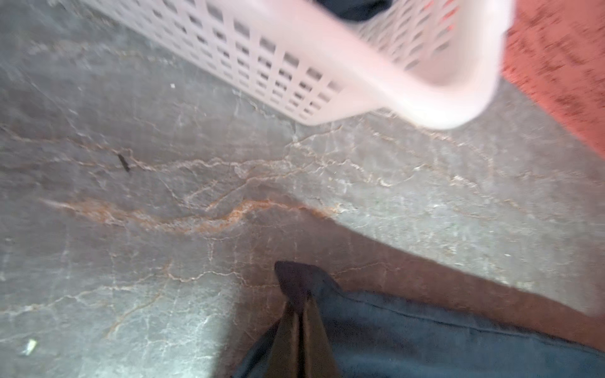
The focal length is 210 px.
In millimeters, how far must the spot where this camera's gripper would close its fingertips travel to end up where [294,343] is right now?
26

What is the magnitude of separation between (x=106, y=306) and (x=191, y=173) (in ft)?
0.27

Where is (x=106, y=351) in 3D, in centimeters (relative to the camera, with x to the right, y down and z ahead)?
(-10.4, 8.2, 11.4)

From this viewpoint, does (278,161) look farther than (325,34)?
Yes

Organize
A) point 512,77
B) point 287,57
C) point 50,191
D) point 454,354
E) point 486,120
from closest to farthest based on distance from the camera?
point 287,57, point 50,191, point 454,354, point 486,120, point 512,77

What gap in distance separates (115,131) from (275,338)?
144 mm

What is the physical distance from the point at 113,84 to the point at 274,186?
117mm

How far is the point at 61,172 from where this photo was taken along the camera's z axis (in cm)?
11.8

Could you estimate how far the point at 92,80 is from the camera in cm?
12.9

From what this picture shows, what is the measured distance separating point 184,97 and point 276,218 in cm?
10.1

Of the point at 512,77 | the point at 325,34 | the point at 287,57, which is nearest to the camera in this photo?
the point at 325,34

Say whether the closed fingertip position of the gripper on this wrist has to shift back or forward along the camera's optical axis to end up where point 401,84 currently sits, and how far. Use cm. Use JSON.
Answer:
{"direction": "back", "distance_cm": 2.9}

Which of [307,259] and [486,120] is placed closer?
[307,259]

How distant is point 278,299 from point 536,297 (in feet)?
0.98

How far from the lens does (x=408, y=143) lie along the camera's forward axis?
20.7 centimetres

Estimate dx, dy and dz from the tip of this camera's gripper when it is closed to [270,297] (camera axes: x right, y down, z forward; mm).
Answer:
(-20, 19, 51)

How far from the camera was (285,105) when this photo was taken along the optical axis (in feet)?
0.47

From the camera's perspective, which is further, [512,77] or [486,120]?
[512,77]

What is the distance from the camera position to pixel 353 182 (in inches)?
7.09

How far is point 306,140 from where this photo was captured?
171 mm

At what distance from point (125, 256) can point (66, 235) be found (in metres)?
0.03

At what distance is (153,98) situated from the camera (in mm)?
139

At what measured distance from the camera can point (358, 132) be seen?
0.19 meters

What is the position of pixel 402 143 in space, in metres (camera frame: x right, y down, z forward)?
(0.098, -0.040, 0.205)

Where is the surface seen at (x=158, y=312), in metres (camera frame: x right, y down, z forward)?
(-0.083, 0.068, 0.124)

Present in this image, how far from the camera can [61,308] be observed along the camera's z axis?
11.0 cm

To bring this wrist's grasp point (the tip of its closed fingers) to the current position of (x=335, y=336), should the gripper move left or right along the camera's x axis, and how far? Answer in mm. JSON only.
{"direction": "right", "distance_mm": 26}
